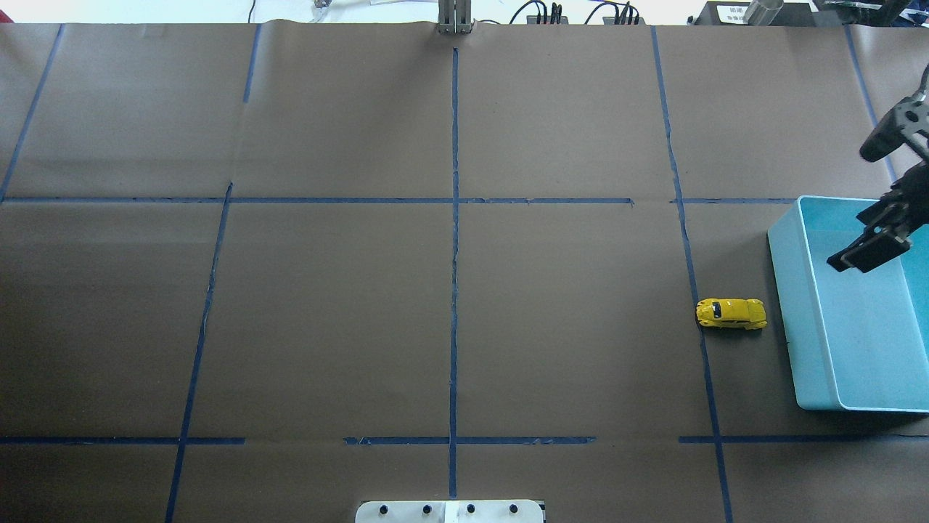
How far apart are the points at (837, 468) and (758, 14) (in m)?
0.896
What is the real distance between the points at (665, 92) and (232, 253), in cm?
85.1
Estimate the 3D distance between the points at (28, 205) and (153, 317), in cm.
33.0
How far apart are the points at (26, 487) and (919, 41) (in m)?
1.759
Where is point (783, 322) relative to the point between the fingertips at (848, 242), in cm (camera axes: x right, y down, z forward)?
2.1, 12.2, 16.7
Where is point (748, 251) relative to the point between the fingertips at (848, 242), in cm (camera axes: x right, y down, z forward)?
-0.8, 0.8, 21.6
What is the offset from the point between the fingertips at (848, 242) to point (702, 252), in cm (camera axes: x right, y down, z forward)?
-8.9, 0.9, 21.2
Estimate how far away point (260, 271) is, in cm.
85.1
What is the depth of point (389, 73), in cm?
99.6
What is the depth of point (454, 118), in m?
0.963
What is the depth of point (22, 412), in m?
0.760
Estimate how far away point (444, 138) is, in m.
0.943
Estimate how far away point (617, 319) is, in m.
0.824
